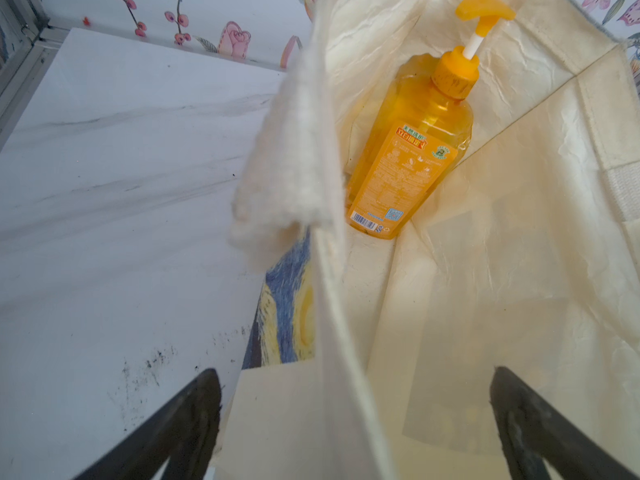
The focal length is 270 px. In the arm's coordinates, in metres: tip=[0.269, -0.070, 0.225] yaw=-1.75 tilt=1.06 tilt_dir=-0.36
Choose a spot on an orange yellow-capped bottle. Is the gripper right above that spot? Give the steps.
Orange yellow-capped bottle: pixel (422, 129)
Where the gripper would land: (288, 403)
Error right in the picture ≈ 0.067 m
Error up in the picture ≈ 0.185 m
Picture right, in the arm's axes = (cos(yaw), sin(yaw)) = (cos(-1.75), sin(-1.75)) = (-0.178, -0.984)
Picture up, in the arm's axes = (-sin(yaw), cos(yaw)) = (0.984, -0.178)
Move = error right × picture right + error up × picture up = 0.067 × (-0.178, -0.984) + 0.185 × (0.984, -0.178) = (0.170, -0.099) m
New position = tip + move = (0.269, -0.070) + (0.170, -0.099) = (0.439, -0.169) m
Length of the move = √(0.170² + (-0.099)²) = 0.197 m
Lined up (within 0.02 m)? 0.197 ≥ 0.02, so no
